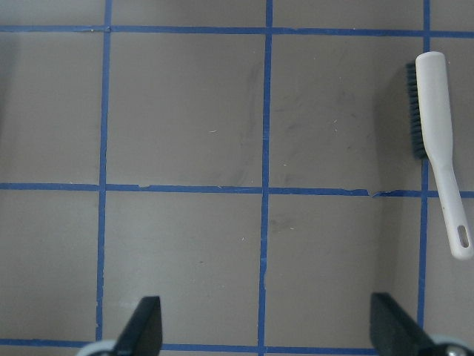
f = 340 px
- measured fingertip distance to the brush handle at (458,229): 37.9 centimeters.
